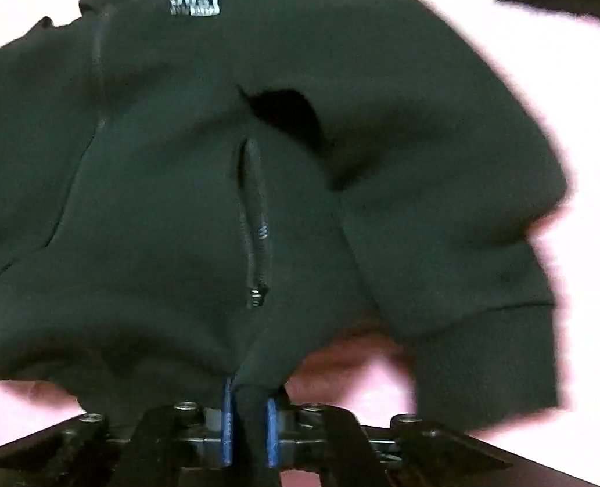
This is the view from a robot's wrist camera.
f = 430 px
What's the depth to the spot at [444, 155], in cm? 17 cm.
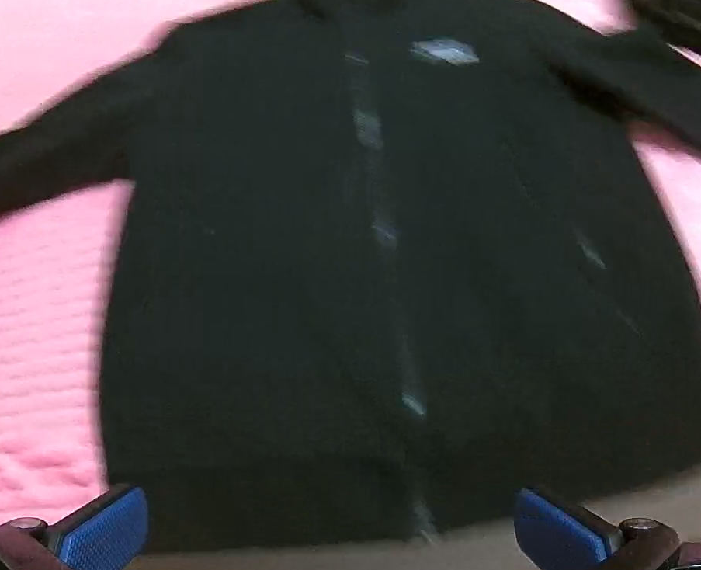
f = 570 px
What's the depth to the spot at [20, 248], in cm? 53 cm.
